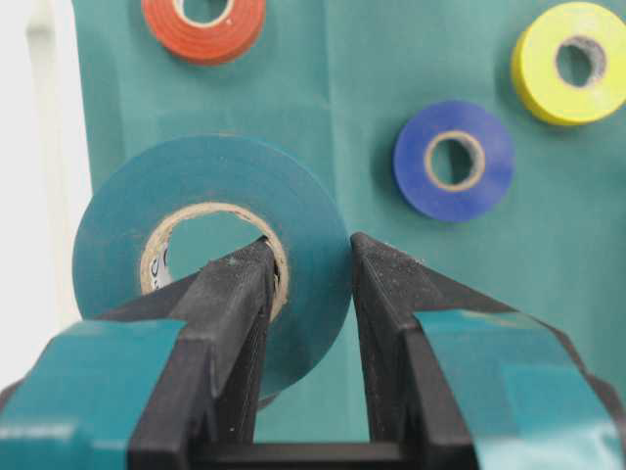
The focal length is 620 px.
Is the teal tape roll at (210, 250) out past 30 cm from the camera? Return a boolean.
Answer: True
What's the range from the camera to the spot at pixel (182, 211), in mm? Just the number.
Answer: 134
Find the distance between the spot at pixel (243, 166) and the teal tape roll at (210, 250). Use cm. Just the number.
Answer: 27.7
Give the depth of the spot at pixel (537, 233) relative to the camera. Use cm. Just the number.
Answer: 41.1
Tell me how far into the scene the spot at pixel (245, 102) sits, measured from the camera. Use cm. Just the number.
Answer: 40.4
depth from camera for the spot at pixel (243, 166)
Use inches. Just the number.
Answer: 5.2
